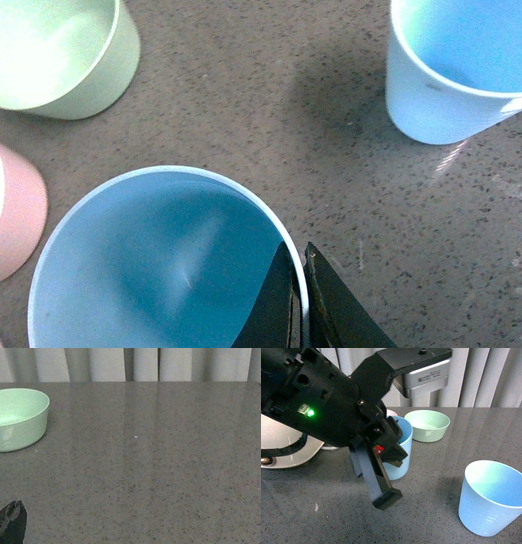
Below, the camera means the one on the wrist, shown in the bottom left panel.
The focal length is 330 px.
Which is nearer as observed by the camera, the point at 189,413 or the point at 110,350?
the point at 189,413

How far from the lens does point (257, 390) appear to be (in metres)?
0.594

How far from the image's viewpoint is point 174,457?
0.409 metres

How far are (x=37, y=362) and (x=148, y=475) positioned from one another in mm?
373

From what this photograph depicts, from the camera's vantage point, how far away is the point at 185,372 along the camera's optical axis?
630 mm

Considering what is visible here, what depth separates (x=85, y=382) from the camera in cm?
62.8

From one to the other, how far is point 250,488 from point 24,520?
0.303m

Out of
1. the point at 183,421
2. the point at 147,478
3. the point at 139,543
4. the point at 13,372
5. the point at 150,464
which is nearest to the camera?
the point at 139,543

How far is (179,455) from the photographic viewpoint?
41.1 cm

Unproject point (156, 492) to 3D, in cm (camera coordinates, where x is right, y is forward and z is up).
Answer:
(2.7, 35.0, -4.9)

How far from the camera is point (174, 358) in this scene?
0.610m

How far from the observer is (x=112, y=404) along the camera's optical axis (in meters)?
0.545

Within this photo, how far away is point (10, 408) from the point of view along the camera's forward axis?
486 mm

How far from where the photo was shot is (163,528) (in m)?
0.306

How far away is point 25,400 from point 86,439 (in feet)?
0.398

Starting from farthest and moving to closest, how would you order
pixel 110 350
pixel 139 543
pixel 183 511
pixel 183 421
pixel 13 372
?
pixel 13 372
pixel 110 350
pixel 183 421
pixel 183 511
pixel 139 543

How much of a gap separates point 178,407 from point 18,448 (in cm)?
26.1

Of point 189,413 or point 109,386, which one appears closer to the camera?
point 189,413

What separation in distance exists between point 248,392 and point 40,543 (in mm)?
455

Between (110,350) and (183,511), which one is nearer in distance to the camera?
(183,511)

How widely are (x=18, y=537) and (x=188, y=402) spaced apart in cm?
48.7

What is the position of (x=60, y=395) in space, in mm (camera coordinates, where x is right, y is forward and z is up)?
(-125, 576, 92)

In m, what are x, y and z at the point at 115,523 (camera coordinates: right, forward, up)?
(-0.015, 0.311, -0.073)
